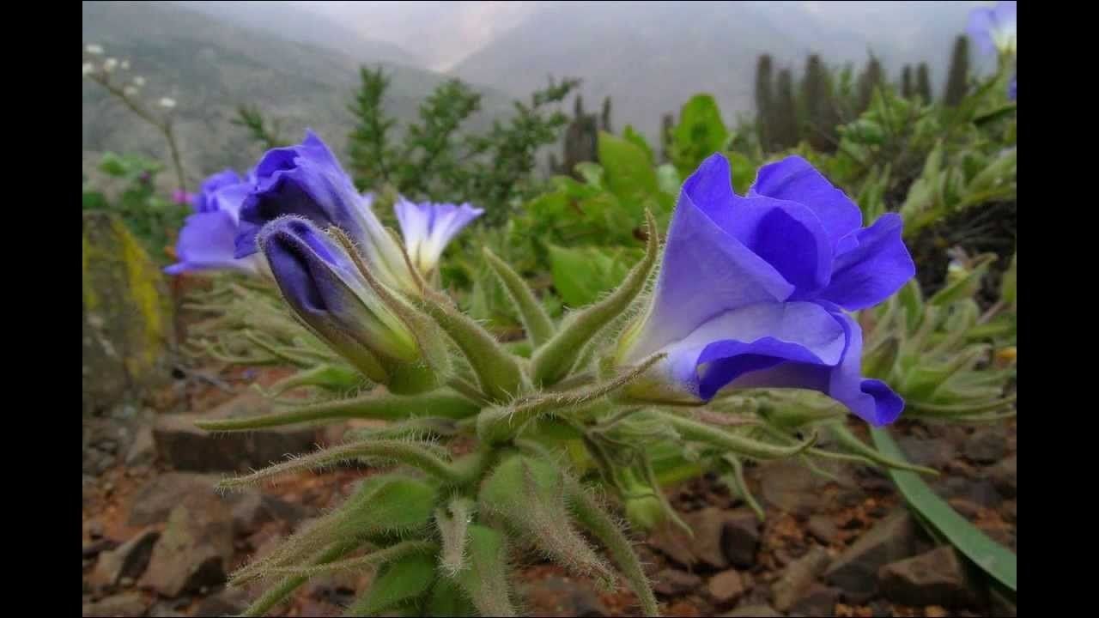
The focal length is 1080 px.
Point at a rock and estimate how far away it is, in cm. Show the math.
Location: (121, 315)
Edges: (112, 214), (124, 400)
Apparent size = sqrt((124 - 112)^2 + (400 - 214)^2) = 186 px
Actual size: about 9.2 cm
Depth = focal length * actual size / apparent size = 1080 * 9.2 / 186 = 53.4 cm
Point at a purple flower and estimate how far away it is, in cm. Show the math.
Location: (770, 288)
Edges: (625, 335), (911, 259)
Apparent size = sqrt((911 - 625)^2 + (335 - 259)^2) = 296 px
Actual size: about 4.3 cm
Depth = focal length * actual size / apparent size = 1080 * 4.3 / 296 = 15.7 cm
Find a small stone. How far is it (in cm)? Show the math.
Location: (926, 579)
Edges: (878, 581), (965, 578)
Apparent size = sqrt((965 - 878)^2 + (581 - 578)^2) = 87 px
Actual size: about 2.3 cm
Depth = focal length * actual size / apparent size = 1080 * 2.3 / 87 = 28.6 cm
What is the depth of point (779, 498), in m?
0.34
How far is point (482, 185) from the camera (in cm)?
50.1
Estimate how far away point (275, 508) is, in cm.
36.7
